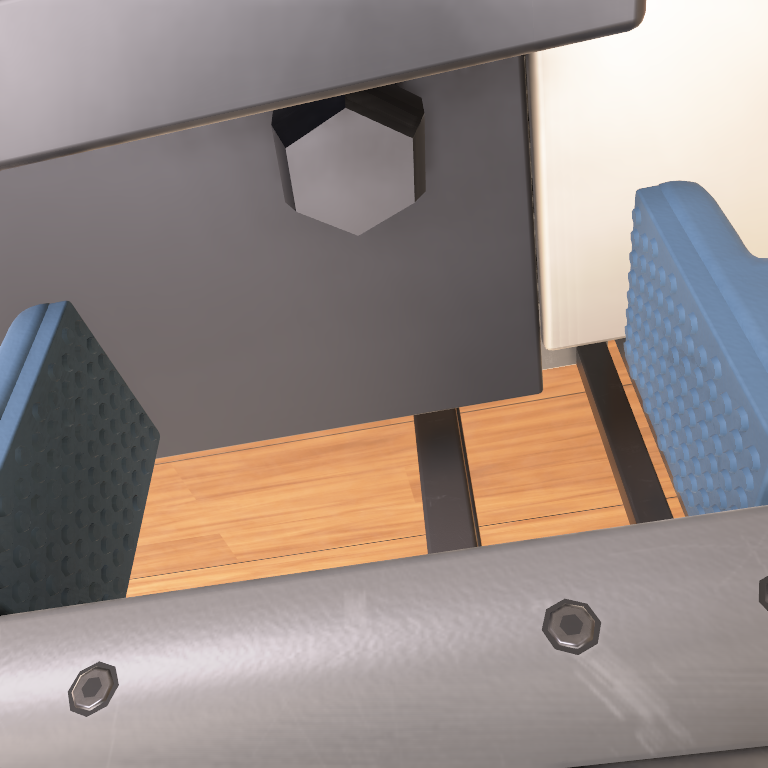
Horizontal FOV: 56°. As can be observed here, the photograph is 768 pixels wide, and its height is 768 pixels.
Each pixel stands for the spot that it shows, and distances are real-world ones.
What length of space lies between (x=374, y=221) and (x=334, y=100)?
0.103 feet

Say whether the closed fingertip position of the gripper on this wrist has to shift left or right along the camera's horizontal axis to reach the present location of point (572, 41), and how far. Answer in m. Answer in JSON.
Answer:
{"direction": "right", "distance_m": 0.025}

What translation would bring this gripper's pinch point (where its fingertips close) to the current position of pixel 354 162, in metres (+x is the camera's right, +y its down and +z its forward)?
(-0.003, -0.042, 0.038)

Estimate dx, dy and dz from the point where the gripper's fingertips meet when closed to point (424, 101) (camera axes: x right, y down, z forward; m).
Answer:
(0.014, -0.059, 0.045)

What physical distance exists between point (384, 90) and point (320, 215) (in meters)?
0.033

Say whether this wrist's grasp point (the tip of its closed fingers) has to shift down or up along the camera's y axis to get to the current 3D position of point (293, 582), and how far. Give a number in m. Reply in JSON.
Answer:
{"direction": "down", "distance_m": 0.029}

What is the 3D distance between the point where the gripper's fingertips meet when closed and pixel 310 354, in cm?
10.7

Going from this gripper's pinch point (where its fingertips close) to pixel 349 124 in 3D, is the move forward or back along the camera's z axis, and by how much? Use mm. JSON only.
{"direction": "forward", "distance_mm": 31}

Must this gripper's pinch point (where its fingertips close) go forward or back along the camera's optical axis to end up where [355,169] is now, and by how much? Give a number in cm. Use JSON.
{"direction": "forward", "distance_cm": 4.0}

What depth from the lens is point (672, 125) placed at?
0.178 m

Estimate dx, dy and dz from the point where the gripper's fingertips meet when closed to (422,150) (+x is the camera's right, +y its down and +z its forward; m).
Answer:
(0.013, -0.047, 0.044)

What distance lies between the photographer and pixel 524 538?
1.747 meters

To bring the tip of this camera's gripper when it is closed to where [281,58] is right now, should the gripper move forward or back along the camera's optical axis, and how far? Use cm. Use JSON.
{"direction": "back", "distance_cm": 4.9}

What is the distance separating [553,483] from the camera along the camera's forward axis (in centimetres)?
158.5

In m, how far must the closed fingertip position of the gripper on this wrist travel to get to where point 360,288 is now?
0.088

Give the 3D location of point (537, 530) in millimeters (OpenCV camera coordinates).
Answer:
(369, 352, 1723)

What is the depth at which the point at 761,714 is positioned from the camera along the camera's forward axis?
53 millimetres

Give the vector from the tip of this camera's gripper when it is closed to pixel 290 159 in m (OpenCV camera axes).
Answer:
(-0.018, -0.042, 0.037)

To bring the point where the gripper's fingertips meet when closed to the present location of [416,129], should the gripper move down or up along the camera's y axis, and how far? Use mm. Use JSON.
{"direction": "up", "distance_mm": 49}

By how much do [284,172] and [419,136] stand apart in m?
0.034
